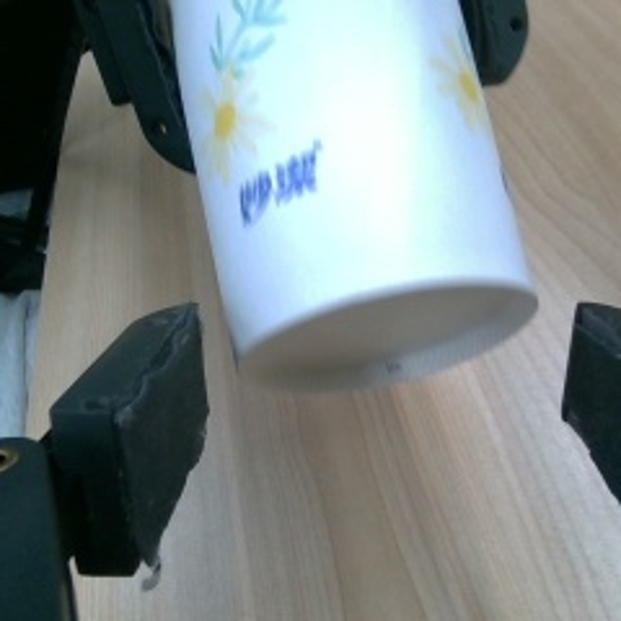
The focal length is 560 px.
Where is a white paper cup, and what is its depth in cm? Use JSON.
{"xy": [371, 252], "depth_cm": 8.3}
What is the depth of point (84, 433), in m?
0.07
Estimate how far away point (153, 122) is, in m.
0.12
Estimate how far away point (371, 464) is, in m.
0.19
